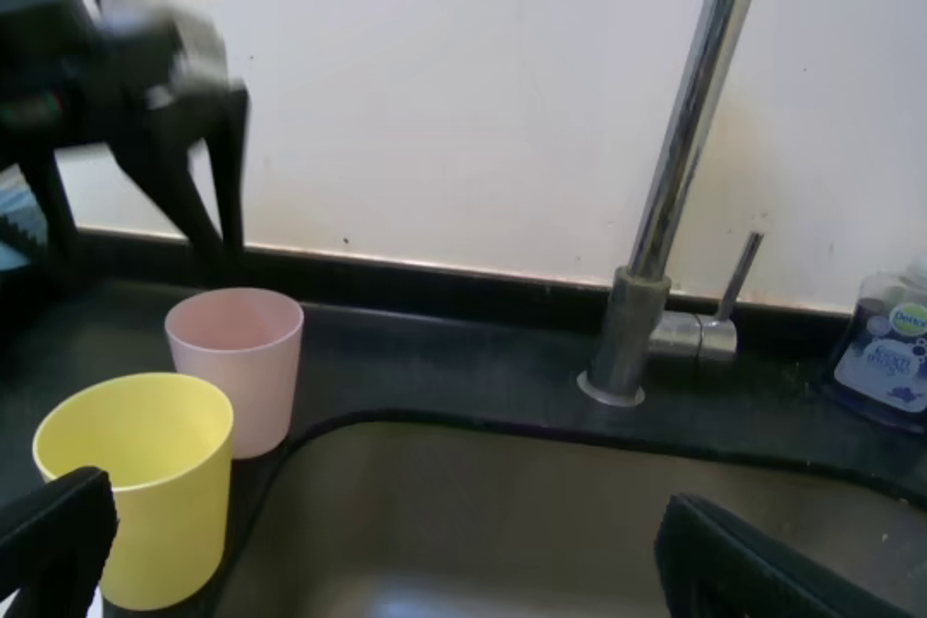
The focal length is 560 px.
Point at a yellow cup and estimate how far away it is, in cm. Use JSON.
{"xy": [141, 464], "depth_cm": 27.7}
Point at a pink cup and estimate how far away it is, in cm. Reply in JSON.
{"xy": [237, 364], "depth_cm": 29.6}
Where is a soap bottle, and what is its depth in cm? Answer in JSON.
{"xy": [888, 344], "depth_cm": 38.7}
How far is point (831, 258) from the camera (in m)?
0.455
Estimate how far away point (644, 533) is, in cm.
33.6
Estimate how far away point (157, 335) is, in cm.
45.4
